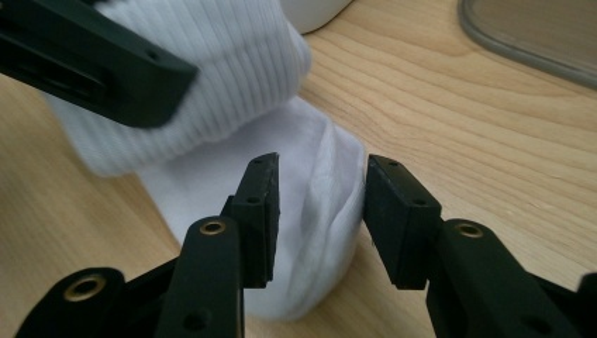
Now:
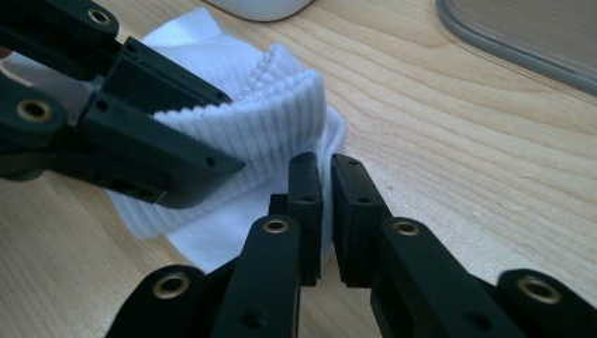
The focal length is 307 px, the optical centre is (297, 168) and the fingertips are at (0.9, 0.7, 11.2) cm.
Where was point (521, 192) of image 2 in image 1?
[551, 192]
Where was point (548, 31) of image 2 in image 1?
[569, 38]
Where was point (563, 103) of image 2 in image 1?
[587, 106]
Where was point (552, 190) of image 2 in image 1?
[582, 190]
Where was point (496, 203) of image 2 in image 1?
[527, 203]
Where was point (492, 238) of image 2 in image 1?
[526, 236]
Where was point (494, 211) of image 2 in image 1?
[526, 211]
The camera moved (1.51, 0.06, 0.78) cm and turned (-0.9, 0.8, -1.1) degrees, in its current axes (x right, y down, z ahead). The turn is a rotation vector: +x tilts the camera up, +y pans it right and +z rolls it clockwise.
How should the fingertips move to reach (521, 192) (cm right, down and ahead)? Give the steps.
In image 1: (551, 192)
Lens distortion: small
With the camera's turn undone = (551, 192) rotated by (0.9, -0.8, 1.1) degrees = (543, 192)
Disparity in x = 543 − 521 = 22 px
Pixels from centre = 543 − 297 = 246 px
Depth = (focal length × move right − pixels from centre × move ahead) ÷ disparity = (307 × 1.51 − 246 × 0.78) ÷ 22 = (463.57 − 191.88) ÷ 22 = 271.69 ÷ 22 = 12.3 cm
Right of the camera = (x − centre x) × depth ÷ focal length = (521 − 297) × 12.3 ÷ 307 = 9.0 cm
Down from the camera = (y − centre y) × depth ÷ focal length = (192 − 168) × 12.3 ÷ 307 = 1.0 cm
Offset = (right, down, depth) − fingertips = (9.0, 1.0, 12.3) − (0.9, 0.7, 11.2) = (8.1, 0.3, 1.1) cm
Between the fingers? no
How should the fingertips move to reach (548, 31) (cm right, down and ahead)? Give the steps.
In image 1: (569, 38)
Lens distortion: small
With the camera's turn undone = (569, 38) rotated by (0.9, -0.8, 1.1) degrees = (566, 39)
Disparity in x = 566 − 548 = 18 px
Pixels from centre = 566 − 297 = 269 px
Depth = (focal length × move right − pixels from centre × move ahead) ÷ disparity = (307 × 1.51 − 269 × 0.78) ÷ 18 = (463.57 − 209.82) ÷ 18 = 253.75 ÷ 18 = 14.1 cm
Right of the camera = (x − centre x) × depth ÷ focal length = (548 − 297) × 14.1 ÷ 307 = 11.5 cm
Down from the camera = (y − centre y) × depth ÷ focal length = (31 − 168) × 14.1 ÷ 307 = -6.3 cm
Offset = (right, down, depth) − fingertips = (11.5, -6.3, 14.1) − (0.9, 0.7, 11.2) = (10.6, -7.0, 2.9) cm
Between the fingers? no
